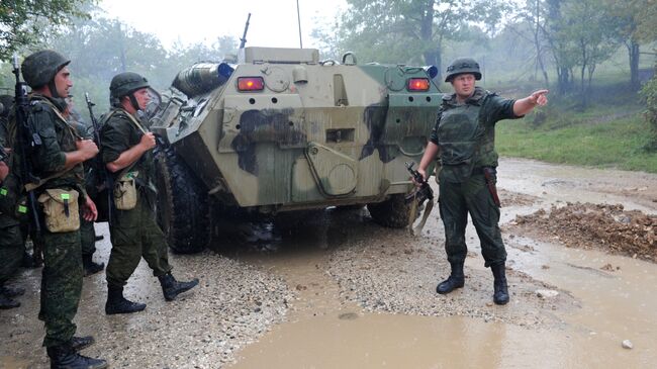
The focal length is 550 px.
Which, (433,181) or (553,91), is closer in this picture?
(433,181)

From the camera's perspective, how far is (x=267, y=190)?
466 cm

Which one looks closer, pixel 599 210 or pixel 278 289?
pixel 278 289

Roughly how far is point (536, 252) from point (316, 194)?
216 centimetres

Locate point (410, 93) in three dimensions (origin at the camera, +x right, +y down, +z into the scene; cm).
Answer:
(74, -82, 499)

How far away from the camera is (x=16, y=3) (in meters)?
6.50

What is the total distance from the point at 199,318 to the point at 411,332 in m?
1.40

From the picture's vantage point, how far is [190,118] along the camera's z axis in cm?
468

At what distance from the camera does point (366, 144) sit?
4.91 metres

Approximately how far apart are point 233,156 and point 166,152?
1170mm

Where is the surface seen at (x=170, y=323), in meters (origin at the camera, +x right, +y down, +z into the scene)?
(-1.05, 0.92, 3.67)

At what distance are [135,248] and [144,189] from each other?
15.9 inches

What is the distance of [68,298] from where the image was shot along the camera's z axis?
3.04 metres

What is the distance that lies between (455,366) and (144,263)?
11.0 ft

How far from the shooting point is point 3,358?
3295mm

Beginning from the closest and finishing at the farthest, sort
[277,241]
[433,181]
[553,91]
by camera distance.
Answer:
[277,241] < [433,181] < [553,91]

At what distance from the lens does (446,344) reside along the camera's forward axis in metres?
3.28

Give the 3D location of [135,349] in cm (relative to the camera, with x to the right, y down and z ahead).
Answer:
(-115, 98, 329)

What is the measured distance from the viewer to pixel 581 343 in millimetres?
3193

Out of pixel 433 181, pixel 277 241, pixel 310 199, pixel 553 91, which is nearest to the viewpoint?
pixel 310 199

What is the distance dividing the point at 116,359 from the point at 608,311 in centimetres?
312

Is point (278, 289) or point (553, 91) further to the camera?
point (553, 91)

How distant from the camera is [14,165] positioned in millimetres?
3031
